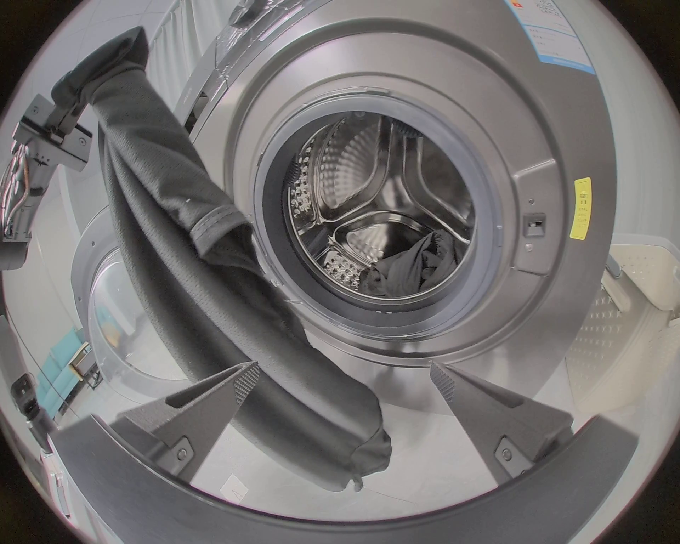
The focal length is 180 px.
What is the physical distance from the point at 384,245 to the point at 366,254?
0.07 meters

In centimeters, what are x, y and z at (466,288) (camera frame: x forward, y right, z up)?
(18.2, 14.0, -1.9)

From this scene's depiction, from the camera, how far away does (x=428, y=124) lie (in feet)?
0.38

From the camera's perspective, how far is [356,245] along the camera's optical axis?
1.940 feet

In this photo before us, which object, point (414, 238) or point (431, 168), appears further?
point (414, 238)

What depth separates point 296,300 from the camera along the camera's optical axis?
35.9 cm

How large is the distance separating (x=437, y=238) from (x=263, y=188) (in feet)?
1.12

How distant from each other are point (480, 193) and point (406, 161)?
0.31m

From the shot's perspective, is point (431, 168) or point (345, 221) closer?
point (431, 168)

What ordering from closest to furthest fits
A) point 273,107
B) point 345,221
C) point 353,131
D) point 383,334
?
point 273,107 < point 383,334 < point 353,131 < point 345,221

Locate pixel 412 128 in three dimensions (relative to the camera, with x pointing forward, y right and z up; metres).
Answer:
(0.129, 0.062, 0.125)

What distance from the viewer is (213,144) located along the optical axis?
0.721ft

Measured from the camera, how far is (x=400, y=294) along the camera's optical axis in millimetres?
385

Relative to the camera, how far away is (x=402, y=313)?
300 mm

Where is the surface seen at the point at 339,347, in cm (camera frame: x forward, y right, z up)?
(35.7, -0.4, -15.5)

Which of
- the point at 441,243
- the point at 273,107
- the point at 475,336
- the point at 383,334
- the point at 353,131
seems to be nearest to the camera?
the point at 273,107

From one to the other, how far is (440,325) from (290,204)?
318mm

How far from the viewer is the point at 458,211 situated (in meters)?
0.38

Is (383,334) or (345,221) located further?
(345,221)

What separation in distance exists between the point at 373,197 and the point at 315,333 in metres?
0.36

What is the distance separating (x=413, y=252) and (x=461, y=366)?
9.46 inches

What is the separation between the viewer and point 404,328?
0.849 feet

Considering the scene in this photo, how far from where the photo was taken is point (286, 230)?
33.5 centimetres
